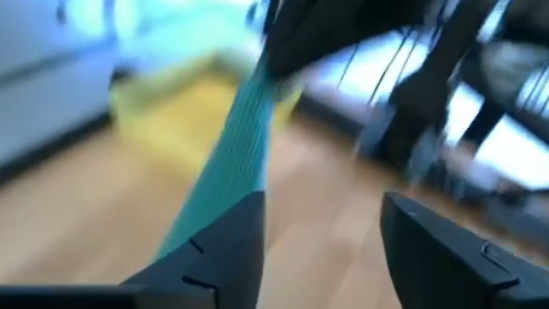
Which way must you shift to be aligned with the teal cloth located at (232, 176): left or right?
left
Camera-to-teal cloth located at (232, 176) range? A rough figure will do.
6 inches
